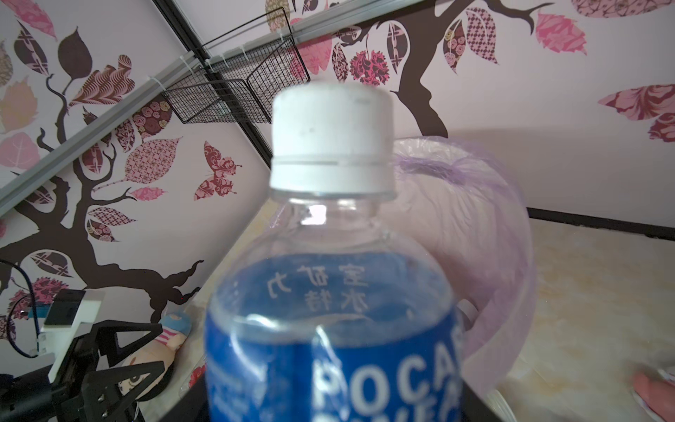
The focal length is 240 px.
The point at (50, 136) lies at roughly 48.6 cm from the camera.
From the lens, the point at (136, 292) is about 64.9 cm away.
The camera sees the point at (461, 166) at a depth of 27.3 cm.
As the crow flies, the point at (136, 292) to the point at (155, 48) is 60.5 cm.
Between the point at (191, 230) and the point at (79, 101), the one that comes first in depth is the point at (79, 101).
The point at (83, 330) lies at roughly 30.3 cm from the camera.
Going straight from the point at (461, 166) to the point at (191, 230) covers 75.1 cm.
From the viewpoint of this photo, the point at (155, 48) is 59.7 cm away.
